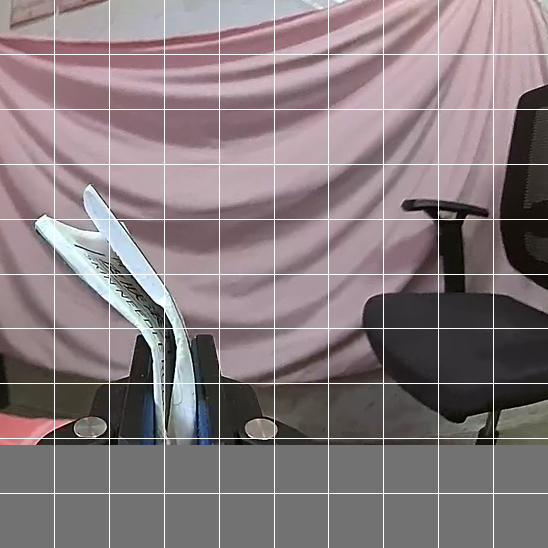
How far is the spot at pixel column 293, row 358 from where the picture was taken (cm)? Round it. 102 cm
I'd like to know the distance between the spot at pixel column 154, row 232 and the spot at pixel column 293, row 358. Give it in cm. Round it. 48 cm
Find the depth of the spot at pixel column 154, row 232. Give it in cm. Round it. 104 cm
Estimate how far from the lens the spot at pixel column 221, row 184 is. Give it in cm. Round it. 104 cm
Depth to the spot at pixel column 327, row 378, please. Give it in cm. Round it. 104 cm
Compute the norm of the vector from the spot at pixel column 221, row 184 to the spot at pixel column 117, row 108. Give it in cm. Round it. 36 cm
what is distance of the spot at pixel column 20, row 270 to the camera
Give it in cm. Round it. 102 cm
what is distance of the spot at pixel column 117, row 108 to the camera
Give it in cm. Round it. 104 cm
